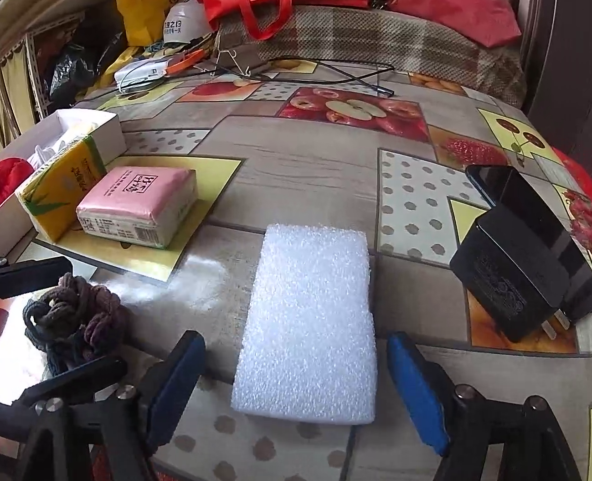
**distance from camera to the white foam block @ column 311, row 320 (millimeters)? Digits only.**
103

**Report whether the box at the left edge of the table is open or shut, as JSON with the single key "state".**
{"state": "open"}

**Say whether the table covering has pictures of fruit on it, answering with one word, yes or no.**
Yes

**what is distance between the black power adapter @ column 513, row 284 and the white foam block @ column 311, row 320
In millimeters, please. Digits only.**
100

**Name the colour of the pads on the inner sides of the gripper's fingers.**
Blue

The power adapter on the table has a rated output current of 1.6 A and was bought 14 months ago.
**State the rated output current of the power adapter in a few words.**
1.6 A

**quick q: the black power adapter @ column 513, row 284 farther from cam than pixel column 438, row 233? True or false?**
false

